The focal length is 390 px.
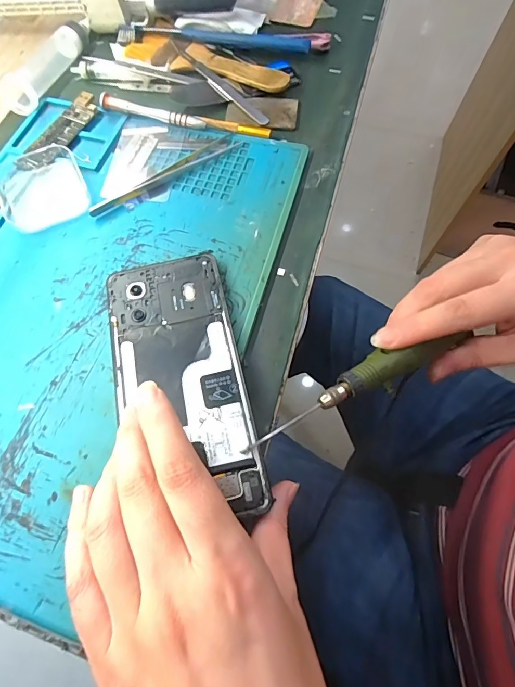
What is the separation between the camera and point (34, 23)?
1.229 feet

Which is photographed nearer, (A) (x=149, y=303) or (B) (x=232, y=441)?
(B) (x=232, y=441)

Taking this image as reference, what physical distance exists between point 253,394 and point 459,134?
1125mm

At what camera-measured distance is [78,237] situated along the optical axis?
27.4 cm

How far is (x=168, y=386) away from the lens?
8.75 inches

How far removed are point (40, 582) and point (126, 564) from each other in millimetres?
79

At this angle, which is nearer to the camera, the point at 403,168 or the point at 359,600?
the point at 359,600

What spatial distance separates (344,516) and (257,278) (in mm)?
275

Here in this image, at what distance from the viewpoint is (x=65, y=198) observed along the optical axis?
0.926ft

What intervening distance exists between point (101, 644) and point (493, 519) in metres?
0.32

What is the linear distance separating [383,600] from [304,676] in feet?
0.81

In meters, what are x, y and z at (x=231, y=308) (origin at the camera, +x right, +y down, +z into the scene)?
(-0.018, -0.024, 0.254)

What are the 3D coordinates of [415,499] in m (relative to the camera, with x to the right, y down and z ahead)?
(0.153, 0.151, 0.405)

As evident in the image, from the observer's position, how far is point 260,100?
1.059 ft

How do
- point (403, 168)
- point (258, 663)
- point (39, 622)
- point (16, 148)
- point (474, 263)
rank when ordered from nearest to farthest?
point (258, 663) < point (39, 622) < point (474, 263) < point (16, 148) < point (403, 168)

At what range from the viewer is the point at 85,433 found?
22.4 centimetres

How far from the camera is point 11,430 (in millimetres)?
223

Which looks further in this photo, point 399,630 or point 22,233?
point 399,630

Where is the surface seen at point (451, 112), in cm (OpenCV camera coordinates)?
(60.1, -72.4, 121.3)

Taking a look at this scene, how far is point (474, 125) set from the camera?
98.9cm

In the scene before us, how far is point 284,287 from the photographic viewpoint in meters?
0.26

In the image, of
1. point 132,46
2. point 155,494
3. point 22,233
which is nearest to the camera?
point 155,494

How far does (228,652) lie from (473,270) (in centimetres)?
22.3
